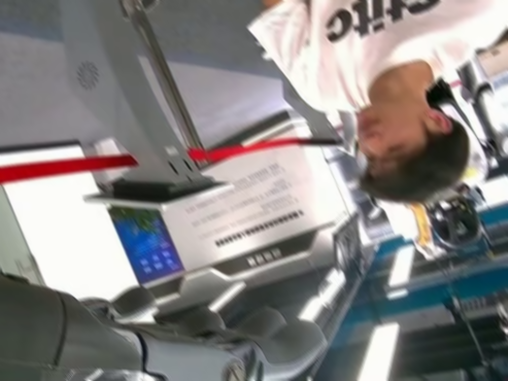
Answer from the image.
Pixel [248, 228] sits 9.1 m from the camera.
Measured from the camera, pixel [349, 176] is 8.9 m away.
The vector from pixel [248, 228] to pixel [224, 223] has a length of 0.5 m.
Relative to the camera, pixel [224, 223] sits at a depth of 9.2 m.
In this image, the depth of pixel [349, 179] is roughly 8.9 m.
